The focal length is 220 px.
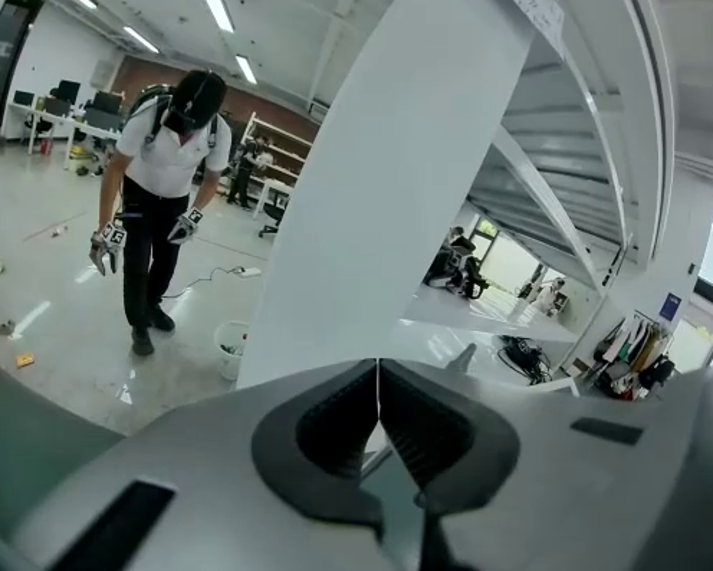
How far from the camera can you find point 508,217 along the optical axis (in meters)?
0.951

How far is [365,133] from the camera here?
204 mm

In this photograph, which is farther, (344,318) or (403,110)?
(344,318)

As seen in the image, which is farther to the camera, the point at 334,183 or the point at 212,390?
the point at 212,390

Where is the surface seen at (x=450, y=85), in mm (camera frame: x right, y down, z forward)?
(114, -247, 185)

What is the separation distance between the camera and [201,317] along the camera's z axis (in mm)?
1503

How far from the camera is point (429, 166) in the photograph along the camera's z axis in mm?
237

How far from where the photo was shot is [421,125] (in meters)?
0.209

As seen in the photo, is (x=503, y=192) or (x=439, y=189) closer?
(x=439, y=189)

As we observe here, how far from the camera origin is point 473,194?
93.9cm

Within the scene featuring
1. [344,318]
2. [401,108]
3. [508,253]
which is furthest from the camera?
[508,253]

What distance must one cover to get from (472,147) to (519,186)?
427mm

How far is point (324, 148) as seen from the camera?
8.09 inches

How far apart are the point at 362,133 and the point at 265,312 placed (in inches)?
9.97

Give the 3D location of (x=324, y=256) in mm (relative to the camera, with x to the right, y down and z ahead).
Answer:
(-40, -35, 265)

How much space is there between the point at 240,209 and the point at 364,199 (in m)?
4.509

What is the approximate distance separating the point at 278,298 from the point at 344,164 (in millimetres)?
183

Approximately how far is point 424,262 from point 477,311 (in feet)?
1.436

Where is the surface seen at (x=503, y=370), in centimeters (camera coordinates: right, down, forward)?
(93.5, 58.4, 120.3)

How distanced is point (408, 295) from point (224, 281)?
83.64 inches

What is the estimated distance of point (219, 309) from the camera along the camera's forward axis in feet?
5.394

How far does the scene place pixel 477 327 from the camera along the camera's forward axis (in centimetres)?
59.2

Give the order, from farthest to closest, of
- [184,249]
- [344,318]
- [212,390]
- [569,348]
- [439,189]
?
[184,249], [569,348], [212,390], [344,318], [439,189]
